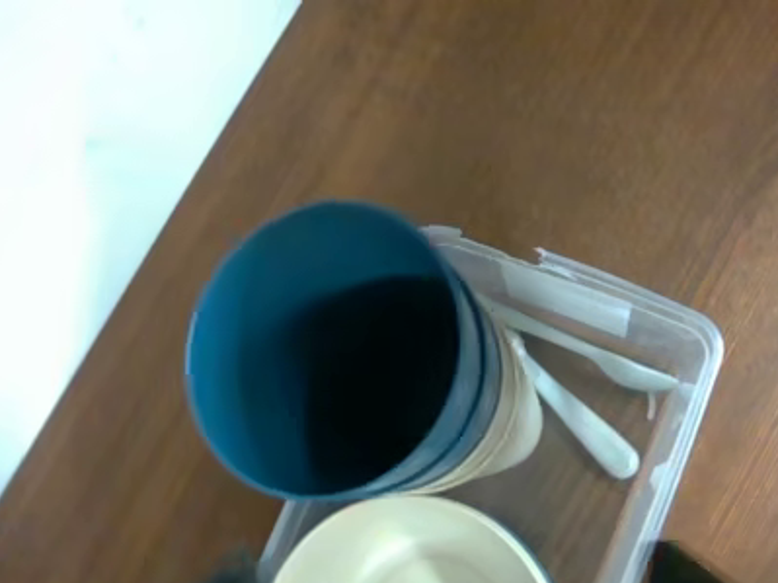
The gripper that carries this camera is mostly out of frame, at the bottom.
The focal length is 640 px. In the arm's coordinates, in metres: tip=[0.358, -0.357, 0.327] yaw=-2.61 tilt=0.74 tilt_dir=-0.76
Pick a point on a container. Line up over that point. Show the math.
Container: pixel (587, 517)
Going straight down, the gripper lands at: (586, 528)
Offset right in the image ≈ 0.001 m
Offset up in the image ≈ 0.008 m
Image right, in the arm's axes = (cos(yaw), sin(yaw)) = (cos(-2.61), sin(-2.61)) = (-0.862, -0.507)
Image up, in the arm's axes = (-sin(yaw), cos(yaw)) = (0.507, -0.862)
Move = offset right · image right + offset up · image up = 0.001 · (-0.862, -0.507) + 0.008 · (0.507, -0.862) = (0.003, -0.007) m
Target = tip + move = (0.358, -0.357) + (0.003, -0.007) = (0.361, -0.364) m
Distance to move = √(0.003² + (-0.007)²) = 0.008 m
Already lined up (within 0.02 m)? 0.008 < 0.02, so yes
